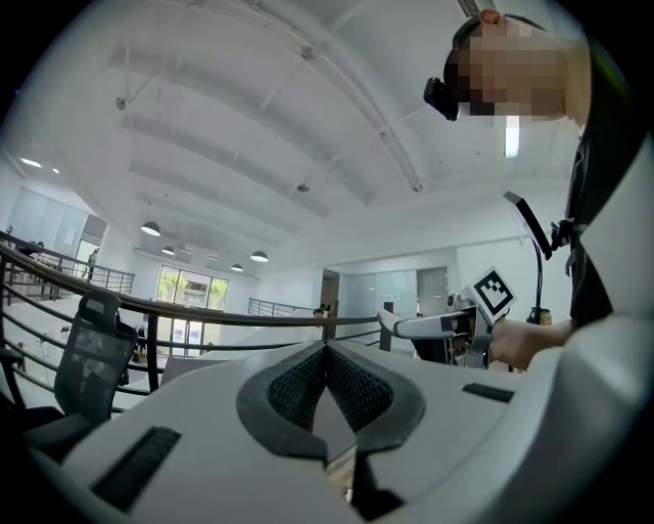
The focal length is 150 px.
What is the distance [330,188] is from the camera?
3486 mm

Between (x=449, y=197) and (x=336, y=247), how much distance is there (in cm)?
282.1

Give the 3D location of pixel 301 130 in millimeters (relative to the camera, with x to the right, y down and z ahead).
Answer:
(-400, -2209, 2071)

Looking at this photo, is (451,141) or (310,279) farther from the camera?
(310,279)

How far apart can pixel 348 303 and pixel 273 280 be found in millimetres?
3254

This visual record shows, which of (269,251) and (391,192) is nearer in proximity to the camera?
(391,192)

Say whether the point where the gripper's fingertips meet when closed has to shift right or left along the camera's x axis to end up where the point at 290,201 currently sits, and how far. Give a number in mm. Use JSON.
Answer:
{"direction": "left", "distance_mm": 968}

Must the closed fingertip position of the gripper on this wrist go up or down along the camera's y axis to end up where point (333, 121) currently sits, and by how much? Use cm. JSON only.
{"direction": "up", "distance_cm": 225.1}

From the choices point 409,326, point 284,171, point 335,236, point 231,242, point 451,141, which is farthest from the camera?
point 231,242

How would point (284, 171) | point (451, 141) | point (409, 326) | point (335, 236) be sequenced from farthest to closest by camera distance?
1. point (335, 236)
2. point (284, 171)
3. point (451, 141)
4. point (409, 326)

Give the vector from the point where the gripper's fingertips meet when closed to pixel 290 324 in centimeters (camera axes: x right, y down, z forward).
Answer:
(-31.8, 47.5, 117.4)

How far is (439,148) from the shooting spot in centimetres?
185.4

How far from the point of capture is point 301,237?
528.5cm

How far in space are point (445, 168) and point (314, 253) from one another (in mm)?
3851

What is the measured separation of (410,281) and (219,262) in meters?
7.638

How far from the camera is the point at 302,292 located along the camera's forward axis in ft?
16.314

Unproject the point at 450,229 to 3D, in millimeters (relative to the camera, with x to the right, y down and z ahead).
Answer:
(2181, -612, 2273)

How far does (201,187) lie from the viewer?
339.5 cm

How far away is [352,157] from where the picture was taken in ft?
8.243

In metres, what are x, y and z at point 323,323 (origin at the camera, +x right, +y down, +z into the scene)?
(-0.029, 0.612, 1.532)

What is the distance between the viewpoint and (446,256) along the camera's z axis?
3502 mm

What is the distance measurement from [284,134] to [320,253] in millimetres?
3077

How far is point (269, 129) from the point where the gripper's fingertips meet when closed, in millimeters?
2909

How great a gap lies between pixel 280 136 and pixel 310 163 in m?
0.902

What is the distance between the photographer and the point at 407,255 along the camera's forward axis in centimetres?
284.8

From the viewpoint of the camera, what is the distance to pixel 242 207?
165.98 inches

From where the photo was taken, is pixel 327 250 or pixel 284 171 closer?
pixel 284 171
